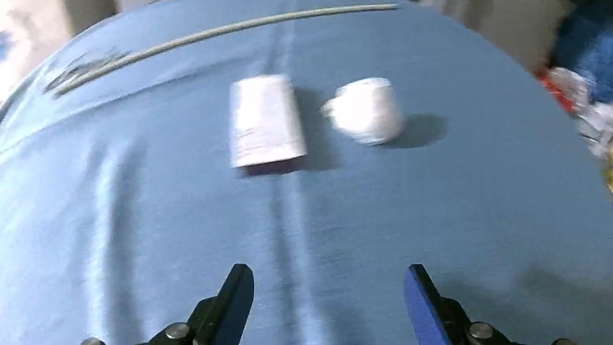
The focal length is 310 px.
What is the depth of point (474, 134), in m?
0.283
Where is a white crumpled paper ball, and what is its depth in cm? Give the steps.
Location: (367, 117)
Edge pixels: (351, 82), (374, 144)
Apparent span = √((374 − 351)² + (144 − 82)²) = 66 px
True span ≈ 5.3 cm
Distance from the camera = focal length × true span ÷ apparent span = 310 × 5.3 ÷ 66 = 24.9 cm
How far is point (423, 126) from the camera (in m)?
0.280
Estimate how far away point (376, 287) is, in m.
0.183
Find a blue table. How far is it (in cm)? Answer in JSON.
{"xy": [326, 239], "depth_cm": 20.1}
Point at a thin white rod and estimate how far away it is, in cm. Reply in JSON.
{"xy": [225, 30], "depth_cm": 37.2}
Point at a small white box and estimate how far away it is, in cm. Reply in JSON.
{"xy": [265, 126], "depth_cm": 23.6}
